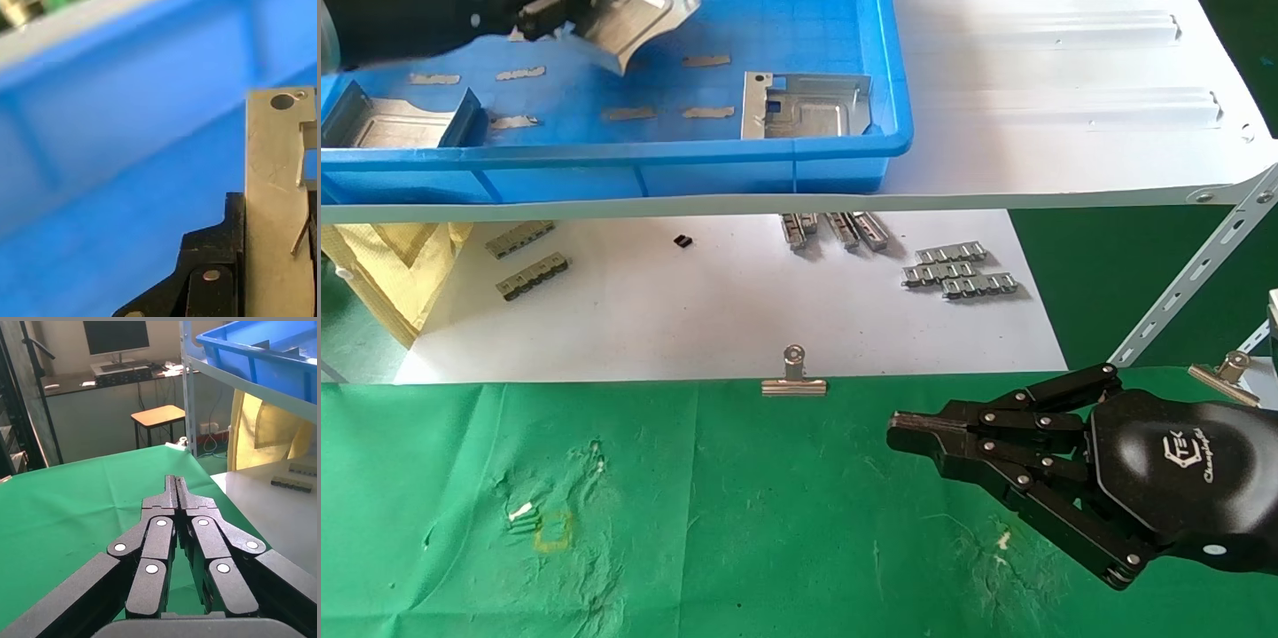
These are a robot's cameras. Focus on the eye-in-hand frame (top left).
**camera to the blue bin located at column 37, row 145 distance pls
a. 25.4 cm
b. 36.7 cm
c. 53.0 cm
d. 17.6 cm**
a

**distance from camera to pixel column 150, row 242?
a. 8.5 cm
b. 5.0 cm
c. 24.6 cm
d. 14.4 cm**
c

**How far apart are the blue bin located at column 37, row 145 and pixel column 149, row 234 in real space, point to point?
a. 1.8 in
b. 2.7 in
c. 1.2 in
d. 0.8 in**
b

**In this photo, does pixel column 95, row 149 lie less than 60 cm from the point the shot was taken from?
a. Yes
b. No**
a

